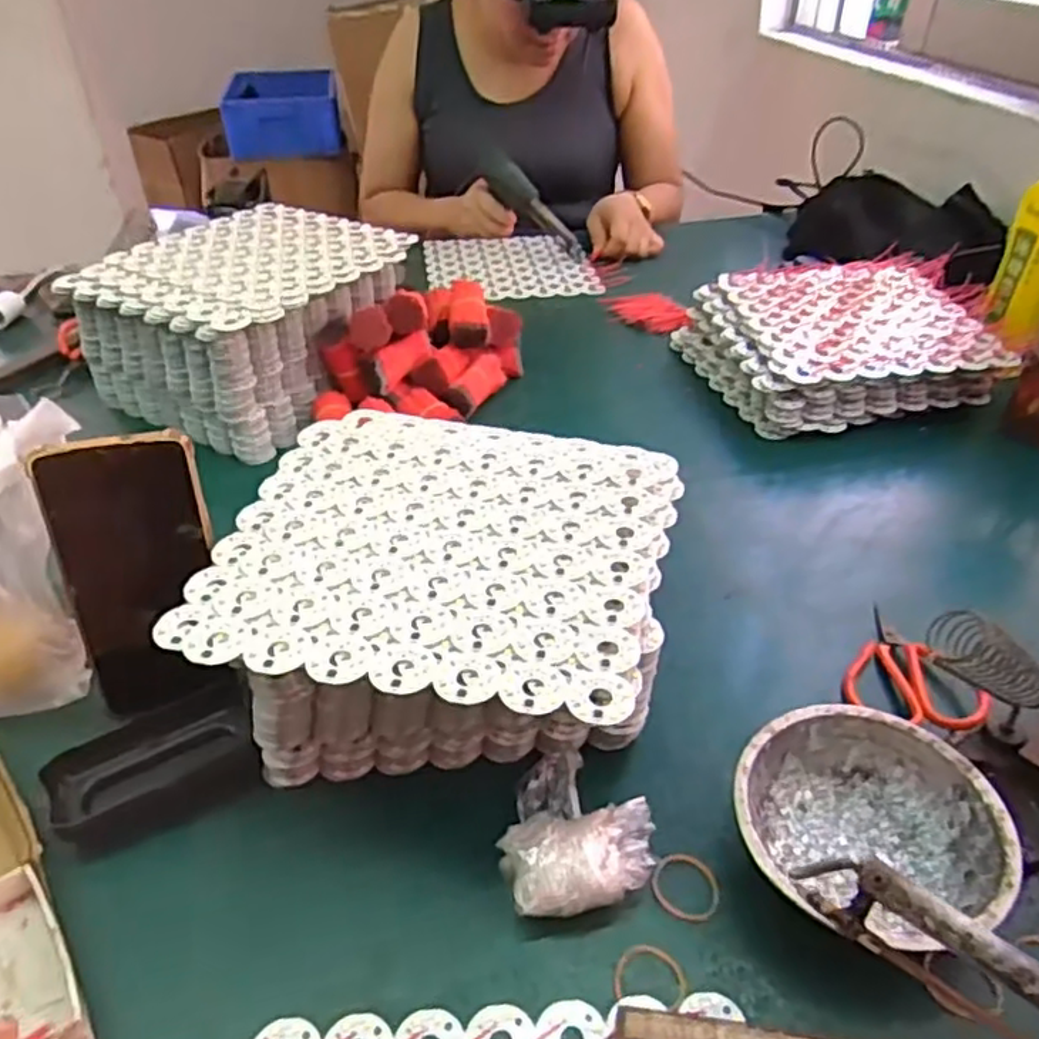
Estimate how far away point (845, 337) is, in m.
0.80
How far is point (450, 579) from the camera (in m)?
0.45
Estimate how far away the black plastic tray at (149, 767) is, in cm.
46.1
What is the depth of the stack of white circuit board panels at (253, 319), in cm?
80.2
